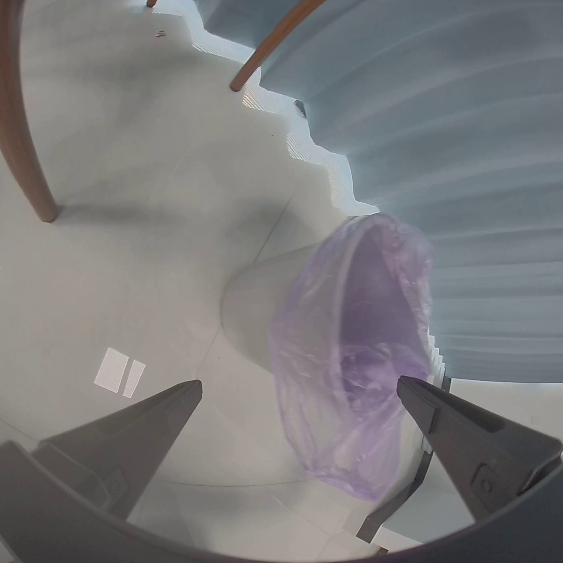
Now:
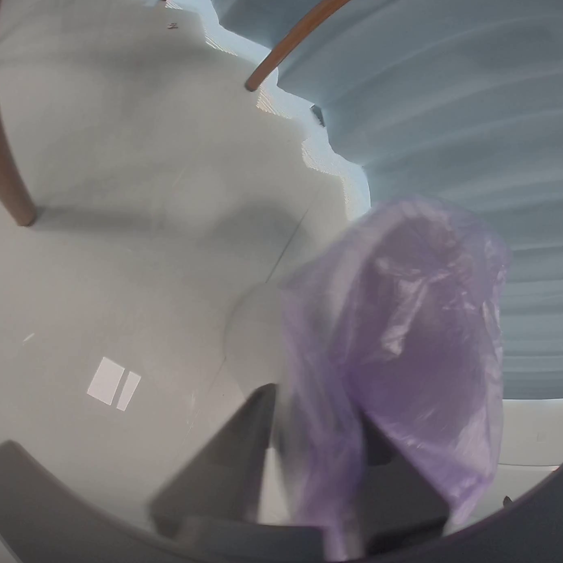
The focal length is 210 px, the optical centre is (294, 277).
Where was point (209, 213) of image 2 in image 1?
[201, 206]
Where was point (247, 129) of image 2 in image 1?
[233, 127]
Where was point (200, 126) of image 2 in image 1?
[190, 128]
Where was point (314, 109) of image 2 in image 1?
[297, 103]
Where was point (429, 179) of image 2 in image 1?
[407, 166]
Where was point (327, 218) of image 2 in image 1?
[310, 205]
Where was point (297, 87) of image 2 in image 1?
[278, 86]
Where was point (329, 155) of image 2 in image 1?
[311, 146]
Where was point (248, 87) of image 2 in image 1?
[233, 88]
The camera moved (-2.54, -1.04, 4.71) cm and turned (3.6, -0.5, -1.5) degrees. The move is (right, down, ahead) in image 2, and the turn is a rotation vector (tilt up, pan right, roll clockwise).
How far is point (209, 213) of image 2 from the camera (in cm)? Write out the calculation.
Same point in image 1: (201, 206)
Lens distortion: too large to triangulate
Depth by eye ≈ 26.8 cm
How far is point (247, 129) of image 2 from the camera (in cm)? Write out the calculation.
Same point in image 1: (233, 127)
Lens distortion: too large to triangulate
Depth by eye ≈ 32.4 cm
